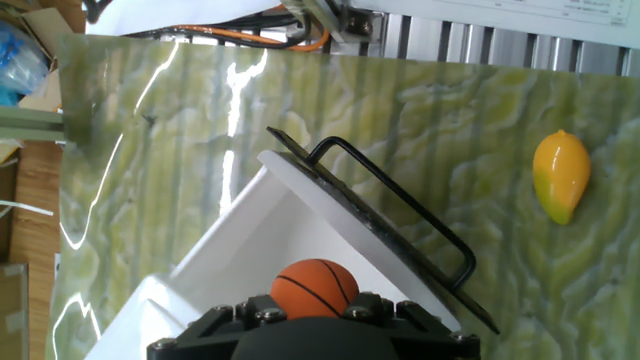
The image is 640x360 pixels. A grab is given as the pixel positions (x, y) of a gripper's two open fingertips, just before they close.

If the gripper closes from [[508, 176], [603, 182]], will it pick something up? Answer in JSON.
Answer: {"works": true}

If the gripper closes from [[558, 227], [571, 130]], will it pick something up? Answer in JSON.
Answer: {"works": true}

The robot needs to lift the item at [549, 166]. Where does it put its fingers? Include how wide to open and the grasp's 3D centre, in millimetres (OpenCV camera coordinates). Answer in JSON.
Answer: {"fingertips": [[517, 177], [596, 177]], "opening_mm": 67, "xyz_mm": [216, 1, 420]}

